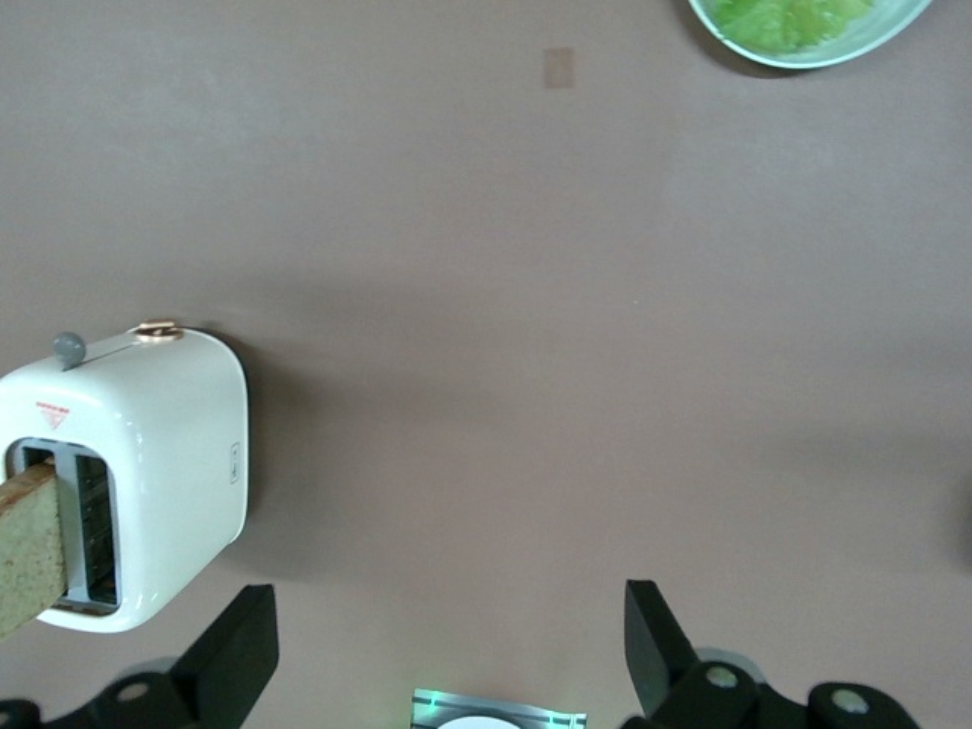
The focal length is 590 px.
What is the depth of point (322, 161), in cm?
50.8
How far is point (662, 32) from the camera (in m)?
0.455
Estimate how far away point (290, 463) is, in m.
0.596
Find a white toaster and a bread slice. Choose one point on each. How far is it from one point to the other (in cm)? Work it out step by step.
White toaster: pixel (129, 479), depth ≈ 43.1 cm
Bread slice: pixel (28, 547), depth ≈ 42.2 cm
Offset across the image ≈ 8.3 cm
Depth offset = 43.1 − 42.2 = 0.9 cm
Total distance = √(offset across the image² + depth offset²) = √(8.3² + 0.9²) = 8.3 cm
